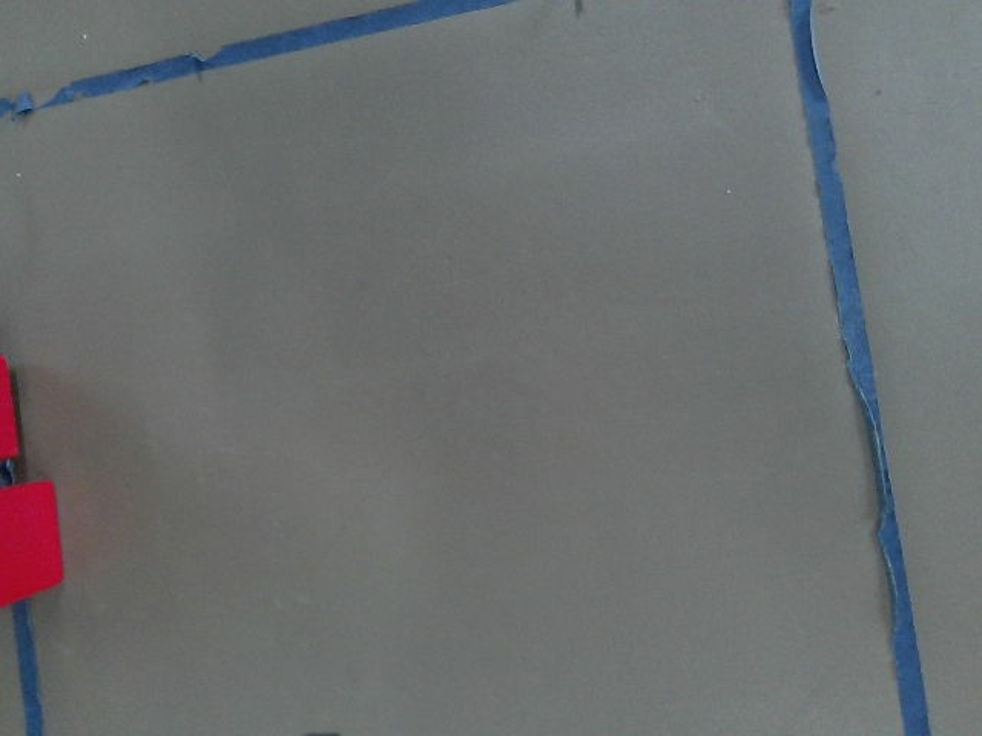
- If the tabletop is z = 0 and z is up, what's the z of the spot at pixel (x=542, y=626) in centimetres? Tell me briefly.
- Its height is 0.0 cm.
